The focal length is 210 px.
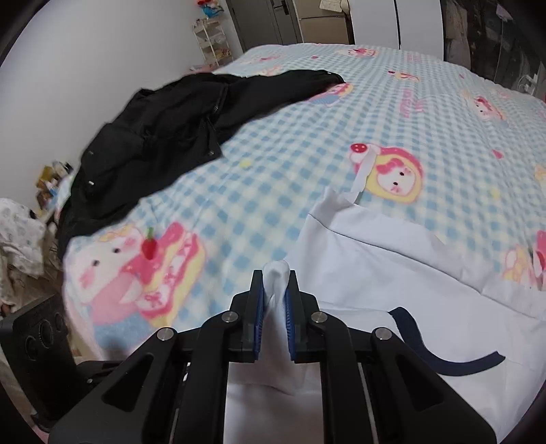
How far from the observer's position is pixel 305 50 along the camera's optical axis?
0.77 m

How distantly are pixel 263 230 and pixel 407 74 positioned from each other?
0.74 meters

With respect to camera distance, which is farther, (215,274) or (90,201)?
(90,201)

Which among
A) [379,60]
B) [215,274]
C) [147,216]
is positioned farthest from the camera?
[379,60]

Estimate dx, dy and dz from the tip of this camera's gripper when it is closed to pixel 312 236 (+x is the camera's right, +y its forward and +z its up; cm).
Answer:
(3.8, 6.3, 2.4)

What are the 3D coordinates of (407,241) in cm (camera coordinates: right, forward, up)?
(12.8, 16.6, -1.7)

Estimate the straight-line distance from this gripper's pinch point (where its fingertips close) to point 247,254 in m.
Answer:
0.08

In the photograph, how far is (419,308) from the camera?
0.441 ft

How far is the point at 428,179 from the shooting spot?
21.3cm

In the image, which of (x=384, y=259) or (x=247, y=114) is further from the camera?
(x=247, y=114)

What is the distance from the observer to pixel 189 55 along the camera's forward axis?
1.60m

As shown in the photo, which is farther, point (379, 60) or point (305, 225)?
point (379, 60)

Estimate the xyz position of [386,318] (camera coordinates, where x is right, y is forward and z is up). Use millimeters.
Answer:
(84, 125, -70)

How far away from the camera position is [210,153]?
330mm

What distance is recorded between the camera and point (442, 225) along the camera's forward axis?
17.1 centimetres

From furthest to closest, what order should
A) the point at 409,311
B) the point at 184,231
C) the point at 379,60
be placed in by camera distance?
the point at 379,60, the point at 184,231, the point at 409,311

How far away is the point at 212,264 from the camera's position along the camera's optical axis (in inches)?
8.02

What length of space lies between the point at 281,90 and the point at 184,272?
424mm

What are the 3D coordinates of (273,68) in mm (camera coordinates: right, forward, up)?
(9, 652, 594)

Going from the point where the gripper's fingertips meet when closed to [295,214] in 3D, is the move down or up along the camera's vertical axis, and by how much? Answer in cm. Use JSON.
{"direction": "up", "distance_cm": 4.5}

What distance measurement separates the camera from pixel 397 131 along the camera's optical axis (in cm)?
29.2

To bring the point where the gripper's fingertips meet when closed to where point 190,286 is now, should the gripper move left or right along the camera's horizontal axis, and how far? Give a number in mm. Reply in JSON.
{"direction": "left", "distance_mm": 79}

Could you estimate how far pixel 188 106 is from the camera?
34.5 centimetres

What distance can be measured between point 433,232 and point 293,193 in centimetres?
16.5

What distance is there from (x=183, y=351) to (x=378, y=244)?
0.575 feet

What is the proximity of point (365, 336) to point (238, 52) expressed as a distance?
3.00 m

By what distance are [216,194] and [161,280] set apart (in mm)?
127
